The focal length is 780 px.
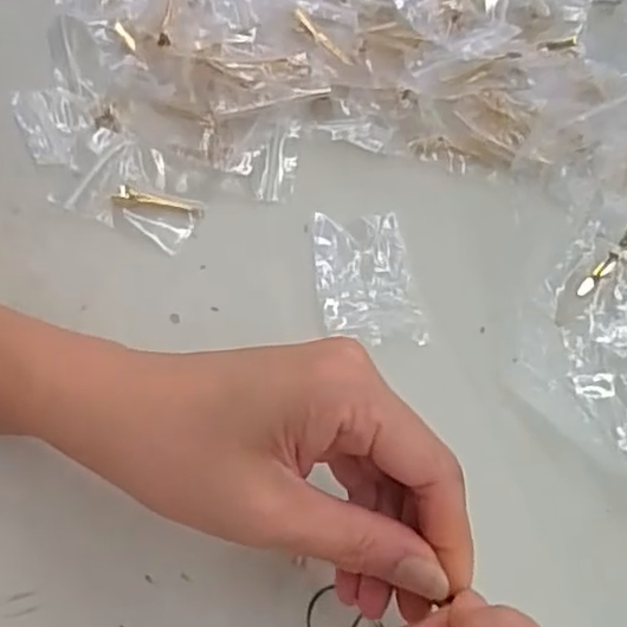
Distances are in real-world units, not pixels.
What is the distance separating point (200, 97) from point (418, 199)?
0.124 m

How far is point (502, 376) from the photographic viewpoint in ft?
1.139

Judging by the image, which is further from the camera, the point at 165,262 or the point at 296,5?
the point at 296,5

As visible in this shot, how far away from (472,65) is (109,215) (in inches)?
7.97

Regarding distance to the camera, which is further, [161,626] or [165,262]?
[165,262]

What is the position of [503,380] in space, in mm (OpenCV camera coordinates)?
(85, 30, 346)

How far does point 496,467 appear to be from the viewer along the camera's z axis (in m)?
0.327

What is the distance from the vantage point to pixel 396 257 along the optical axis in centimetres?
37.3

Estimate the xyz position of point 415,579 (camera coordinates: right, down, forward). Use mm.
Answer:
(32, 83, 243)

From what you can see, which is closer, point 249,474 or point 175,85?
point 249,474

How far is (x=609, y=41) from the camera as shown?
1.351 ft

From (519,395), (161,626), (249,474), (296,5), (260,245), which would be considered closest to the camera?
(249,474)

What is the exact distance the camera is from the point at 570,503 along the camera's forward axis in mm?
320

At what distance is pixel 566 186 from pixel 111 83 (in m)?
0.243

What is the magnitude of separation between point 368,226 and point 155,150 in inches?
4.53

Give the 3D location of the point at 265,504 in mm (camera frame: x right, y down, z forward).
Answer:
(-14, 57, 233)

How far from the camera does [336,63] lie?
41.0 cm

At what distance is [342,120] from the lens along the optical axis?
405mm

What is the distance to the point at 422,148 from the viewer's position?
0.404 m

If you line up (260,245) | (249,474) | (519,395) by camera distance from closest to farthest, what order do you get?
(249,474) → (519,395) → (260,245)

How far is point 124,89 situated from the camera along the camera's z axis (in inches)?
16.24

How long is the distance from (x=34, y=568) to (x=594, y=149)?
0.322 meters

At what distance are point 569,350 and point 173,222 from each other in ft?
0.646
